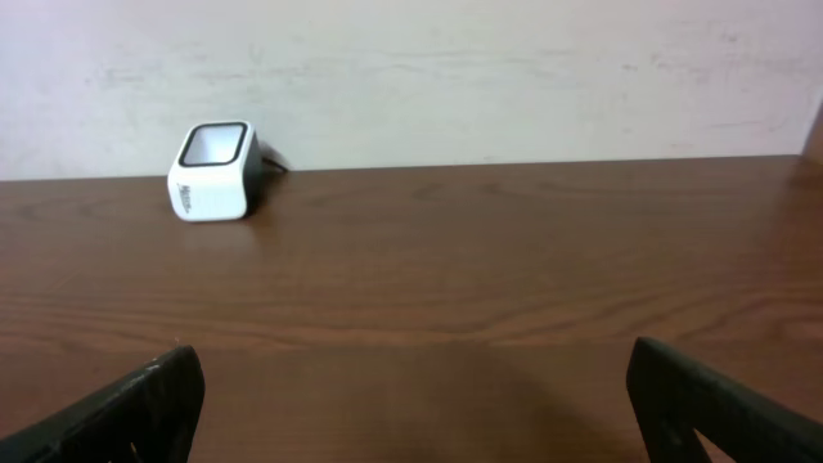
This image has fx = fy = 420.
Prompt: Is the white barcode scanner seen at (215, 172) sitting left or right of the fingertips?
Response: Left.

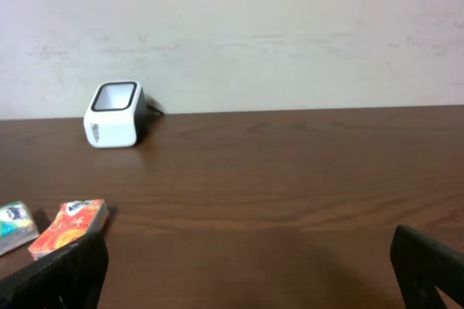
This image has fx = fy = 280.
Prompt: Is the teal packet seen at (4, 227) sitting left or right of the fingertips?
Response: Left.

